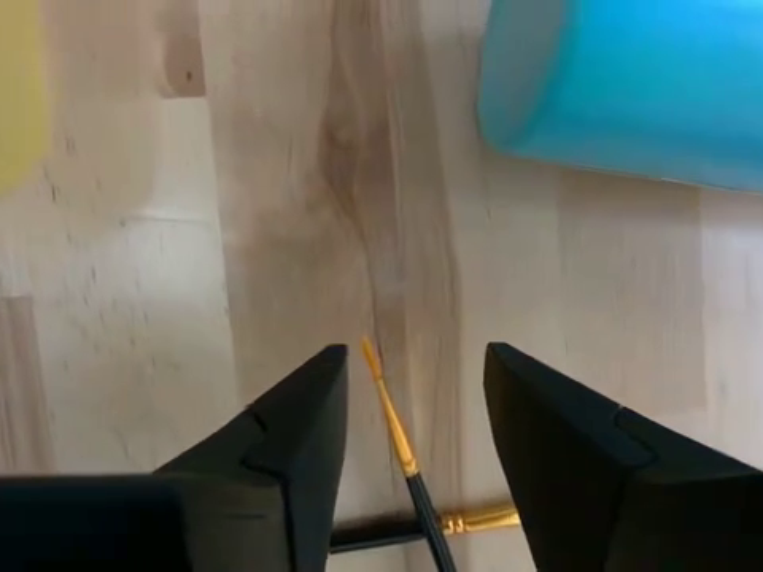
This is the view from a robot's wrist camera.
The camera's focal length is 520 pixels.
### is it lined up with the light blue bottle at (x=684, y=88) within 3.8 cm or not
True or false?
false

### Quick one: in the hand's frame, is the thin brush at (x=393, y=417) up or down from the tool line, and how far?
down: 2.4 cm

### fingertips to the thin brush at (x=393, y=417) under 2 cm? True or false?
false

